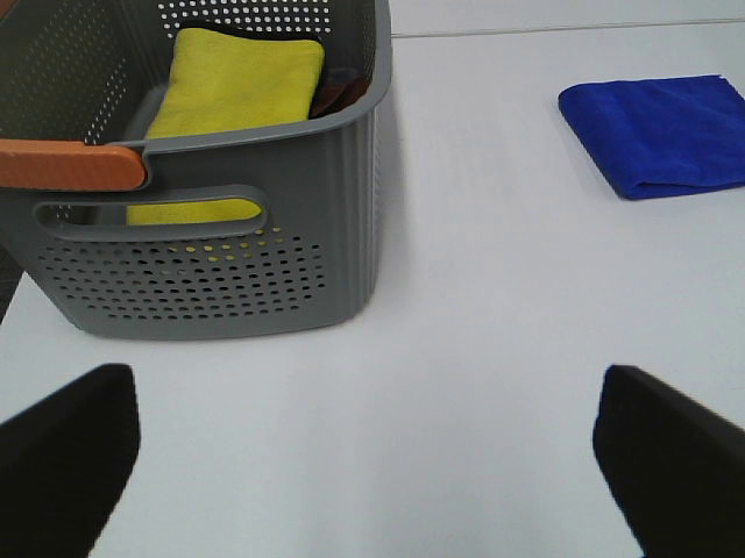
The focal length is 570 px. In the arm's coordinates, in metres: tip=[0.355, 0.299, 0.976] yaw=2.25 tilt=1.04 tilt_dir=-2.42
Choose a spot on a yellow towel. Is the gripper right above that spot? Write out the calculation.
Yellow towel: at (239, 87)
Spot straight below the gripper: below the picture
Error right in the picture ≈ -0.118 m
Error up in the picture ≈ 0.364 m
Picture right, in the arm's axes = (cos(yaw), sin(yaw)) = (cos(2.25), sin(2.25)) = (-0.628, 0.778)
Picture up, in the arm's axes = (-sin(yaw), cos(yaw)) = (-0.778, -0.628)
Move = error right × picture right + error up × picture up = -0.118 × (-0.628, 0.778) + 0.364 × (-0.778, -0.628) = (-0.209, -0.320) m
Goal = tip + move = (0.355, 0.299) + (-0.209, -0.320) = (0.146, -0.021) m
Distance to move = √((-0.209)² + (-0.320)²) = 0.382 m
Lined up (within 0.02 m)? 0.382 ≥ 0.02, so no
